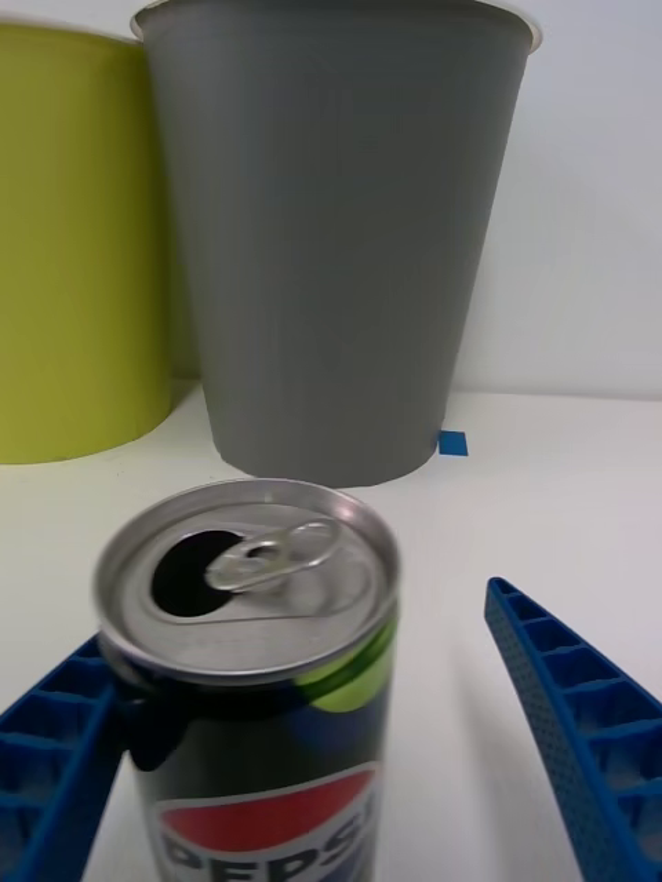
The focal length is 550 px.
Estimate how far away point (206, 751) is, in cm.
7.8
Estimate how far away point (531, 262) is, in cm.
41.8
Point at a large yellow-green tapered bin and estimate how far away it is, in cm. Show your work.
Pixel: (77, 247)
Edges: (84, 33), (84, 454)
Size in pixels = 454 - 33 = 421 px
Actual size: about 22.7 cm
Depth = focal length * actual size / size in pixels = 550 * 22.7 / 421 = 29.7 cm
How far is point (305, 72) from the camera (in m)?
0.21
